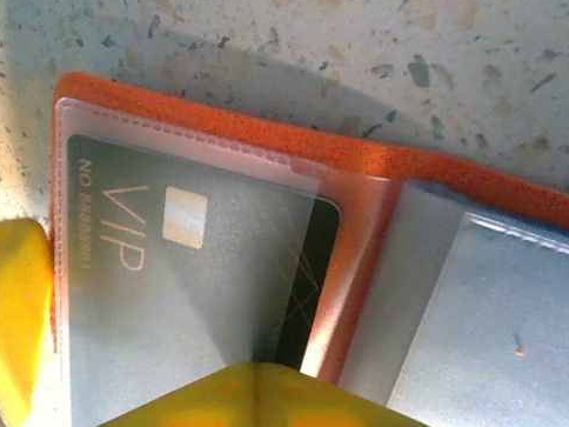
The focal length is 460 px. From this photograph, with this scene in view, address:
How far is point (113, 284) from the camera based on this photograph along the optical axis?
93 millimetres

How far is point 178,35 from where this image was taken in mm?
92

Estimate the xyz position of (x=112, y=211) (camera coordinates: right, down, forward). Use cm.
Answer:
(-3.3, 0.0, 8.7)

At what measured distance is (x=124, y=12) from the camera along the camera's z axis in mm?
96

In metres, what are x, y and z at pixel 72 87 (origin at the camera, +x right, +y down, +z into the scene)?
(-0.040, -0.024, 0.083)

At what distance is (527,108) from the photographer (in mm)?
71

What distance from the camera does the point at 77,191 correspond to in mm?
88

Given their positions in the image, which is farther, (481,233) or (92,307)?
(92,307)

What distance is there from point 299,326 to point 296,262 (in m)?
0.013

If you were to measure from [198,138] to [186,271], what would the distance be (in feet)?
0.084

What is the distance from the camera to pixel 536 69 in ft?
0.227

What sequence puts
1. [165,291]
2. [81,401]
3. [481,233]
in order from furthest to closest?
[81,401] > [165,291] > [481,233]

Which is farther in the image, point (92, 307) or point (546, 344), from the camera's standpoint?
point (92, 307)

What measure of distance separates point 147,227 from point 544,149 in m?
0.068

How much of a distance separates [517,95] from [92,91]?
2.80 inches

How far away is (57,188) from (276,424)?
6.2 centimetres

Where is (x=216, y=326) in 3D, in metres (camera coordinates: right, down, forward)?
(-0.013, 0.022, 0.089)

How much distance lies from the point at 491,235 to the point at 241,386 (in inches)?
1.84

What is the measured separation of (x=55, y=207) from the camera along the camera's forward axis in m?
0.092

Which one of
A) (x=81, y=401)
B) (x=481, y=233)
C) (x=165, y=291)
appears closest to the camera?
(x=481, y=233)

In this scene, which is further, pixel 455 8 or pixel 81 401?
pixel 81 401

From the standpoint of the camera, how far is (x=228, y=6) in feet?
0.282

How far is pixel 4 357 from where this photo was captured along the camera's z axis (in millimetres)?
74
